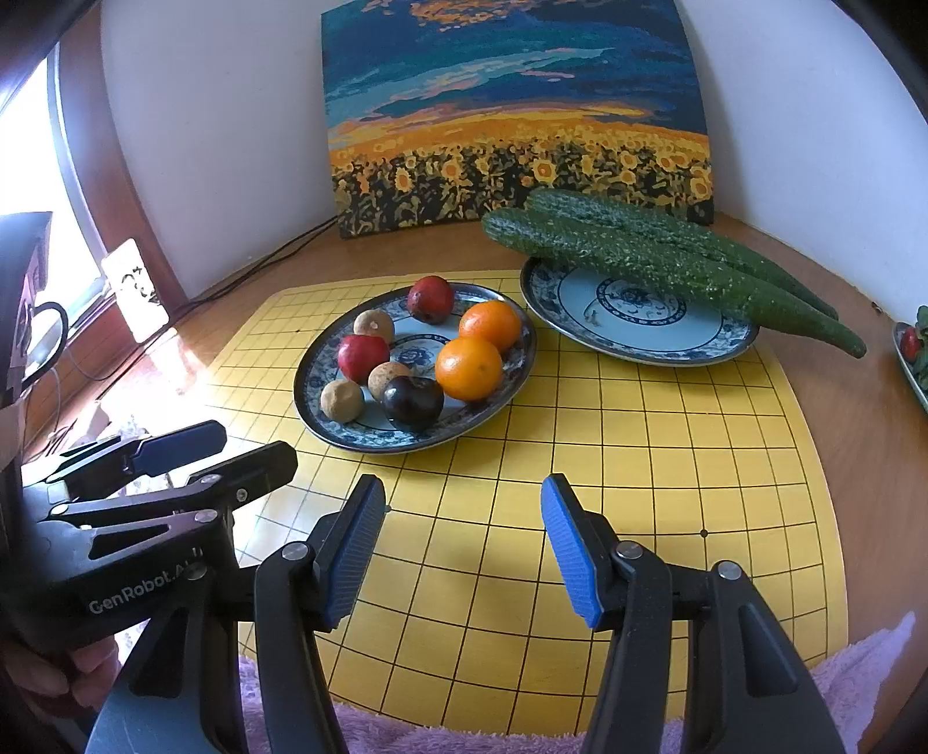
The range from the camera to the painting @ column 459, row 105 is 326 millimetres.
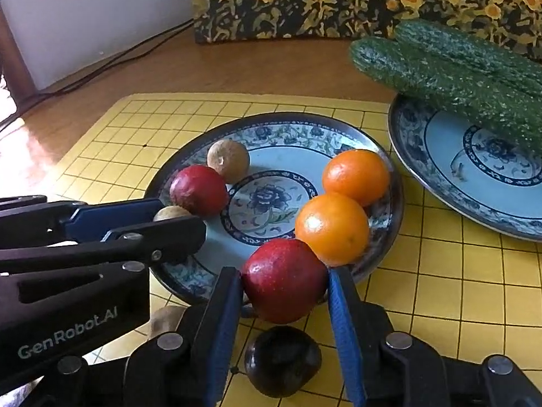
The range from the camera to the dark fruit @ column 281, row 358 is 113 millimetres.
